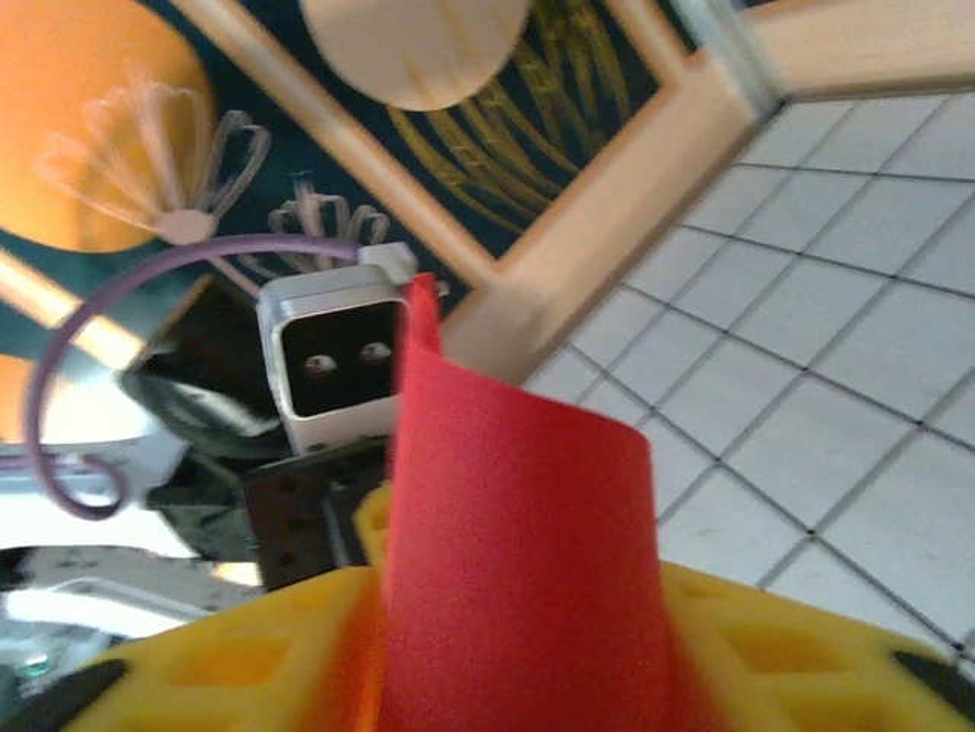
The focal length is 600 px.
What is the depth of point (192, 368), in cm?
24.5
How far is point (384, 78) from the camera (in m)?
0.66
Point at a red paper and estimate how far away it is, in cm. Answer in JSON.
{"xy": [526, 618], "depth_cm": 6.5}
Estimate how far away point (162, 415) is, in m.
0.26
